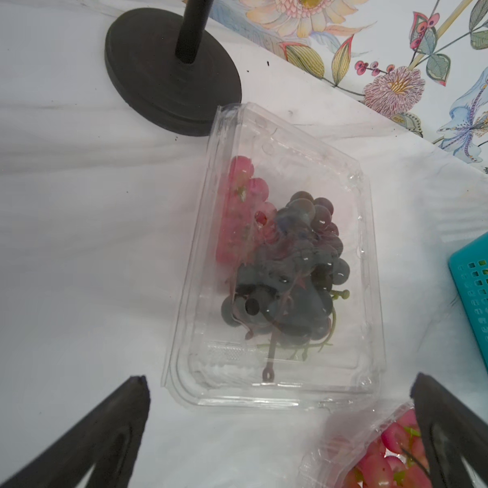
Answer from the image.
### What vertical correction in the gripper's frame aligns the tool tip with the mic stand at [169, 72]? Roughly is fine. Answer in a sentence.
It's 10 centimeters up in the gripper's frame.

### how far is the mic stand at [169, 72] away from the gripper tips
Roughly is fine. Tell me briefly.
23 centimeters away.

